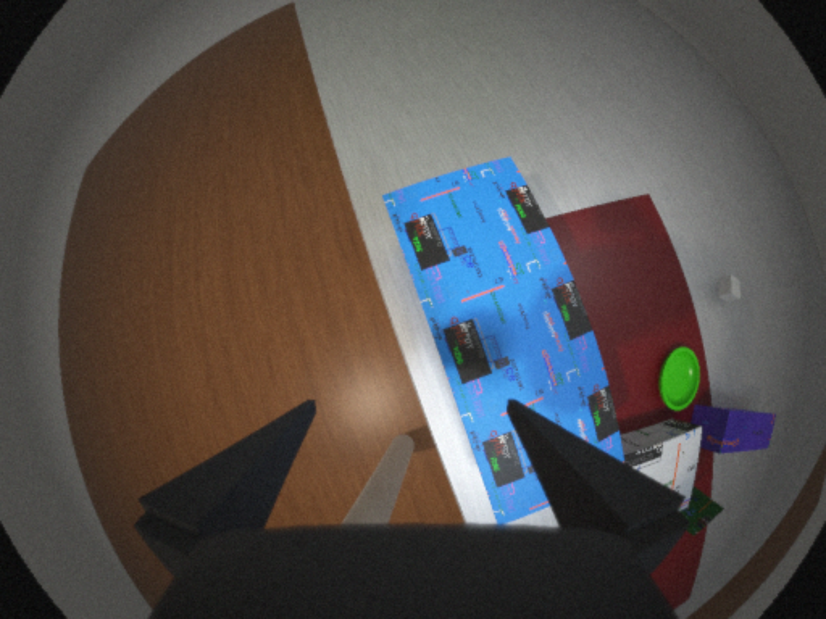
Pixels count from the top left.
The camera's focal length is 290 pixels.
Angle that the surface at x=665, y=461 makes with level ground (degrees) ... 0
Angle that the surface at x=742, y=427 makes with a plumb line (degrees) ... 90
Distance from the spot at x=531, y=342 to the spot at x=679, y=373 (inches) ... 8.2
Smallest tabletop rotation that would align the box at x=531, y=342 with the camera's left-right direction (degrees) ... 71
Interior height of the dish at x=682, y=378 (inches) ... 0.4
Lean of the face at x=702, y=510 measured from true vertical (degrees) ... 11
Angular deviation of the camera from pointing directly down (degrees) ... 10
